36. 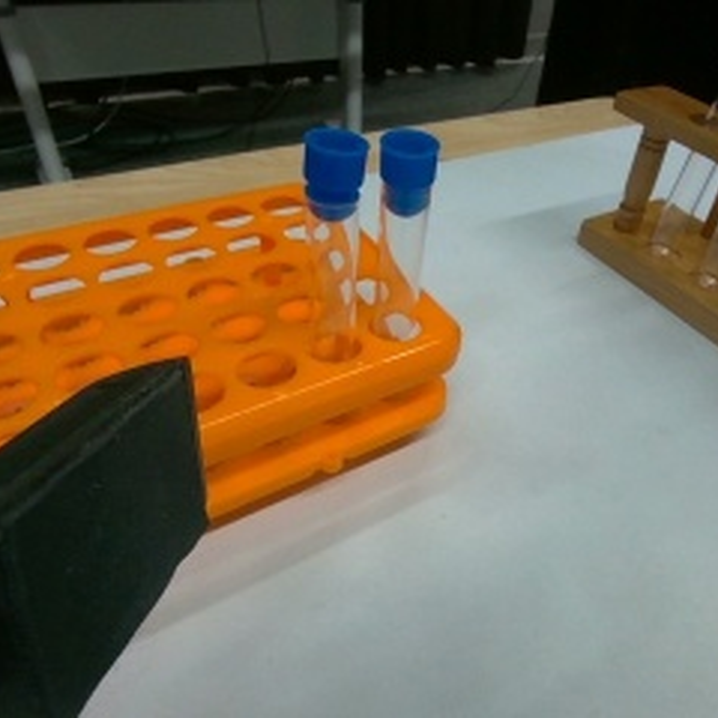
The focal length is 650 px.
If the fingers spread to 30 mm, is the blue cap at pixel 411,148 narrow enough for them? Yes
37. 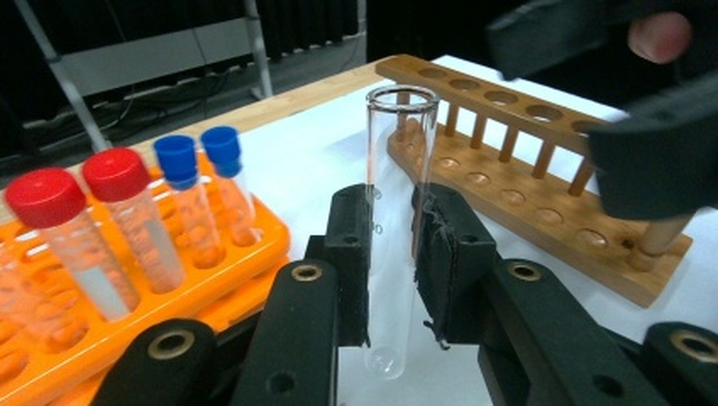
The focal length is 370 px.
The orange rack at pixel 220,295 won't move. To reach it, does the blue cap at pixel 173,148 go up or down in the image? Down
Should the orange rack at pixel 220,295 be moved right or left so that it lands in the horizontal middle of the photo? Right
